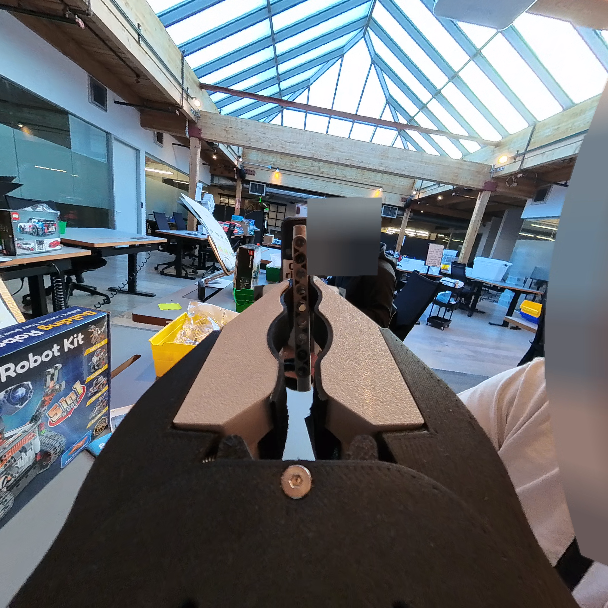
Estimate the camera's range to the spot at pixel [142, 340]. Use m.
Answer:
0.789 meters
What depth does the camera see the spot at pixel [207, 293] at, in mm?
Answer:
1327 millimeters
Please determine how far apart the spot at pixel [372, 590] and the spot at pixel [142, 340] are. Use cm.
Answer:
91.1 centimeters
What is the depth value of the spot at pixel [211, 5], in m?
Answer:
4.183 meters
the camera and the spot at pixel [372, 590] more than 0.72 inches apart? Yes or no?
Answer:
yes
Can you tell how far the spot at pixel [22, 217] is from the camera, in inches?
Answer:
60.8 inches
